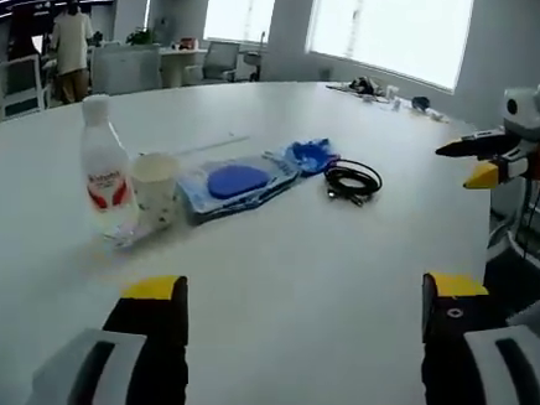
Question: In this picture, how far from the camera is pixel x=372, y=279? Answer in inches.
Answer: 11.6 inches.

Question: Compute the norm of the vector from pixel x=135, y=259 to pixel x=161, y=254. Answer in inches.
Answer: 1.3 inches.

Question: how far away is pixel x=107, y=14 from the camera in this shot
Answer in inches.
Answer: 148.1 inches.

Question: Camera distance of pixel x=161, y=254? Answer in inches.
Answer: 11.5 inches.

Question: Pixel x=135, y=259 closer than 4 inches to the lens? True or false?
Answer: False.

